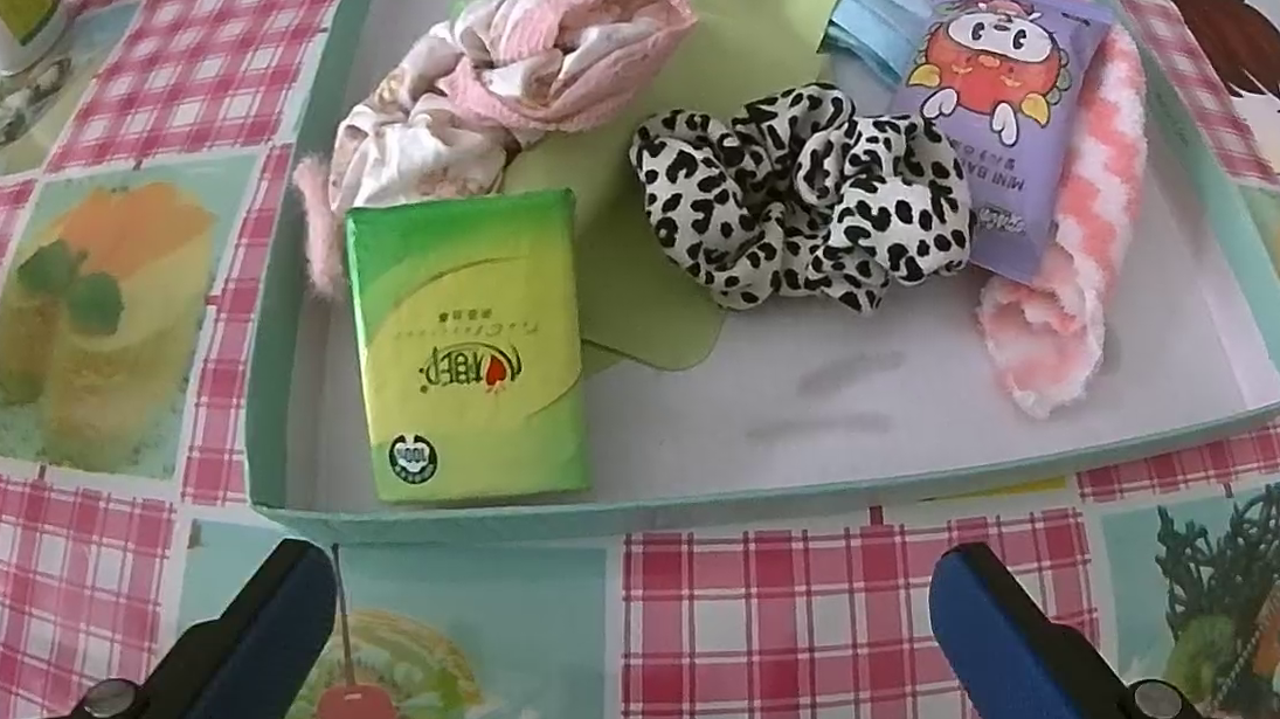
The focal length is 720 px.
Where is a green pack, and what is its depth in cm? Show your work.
Pixel: (469, 348)
Edge pixels: (459, 200), (481, 502)
Span in pixels = sqrt((481 - 459)^2 + (502 - 200)^2) = 303 px
True span: about 6.3 cm
Distance = focal length * true span / span in pixels = 720 * 6.3 / 303 = 15.0 cm
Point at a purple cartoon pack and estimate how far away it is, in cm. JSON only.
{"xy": [1007, 97], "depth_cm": 17.7}
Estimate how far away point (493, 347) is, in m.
0.144
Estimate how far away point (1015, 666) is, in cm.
7.4
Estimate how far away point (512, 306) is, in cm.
14.4
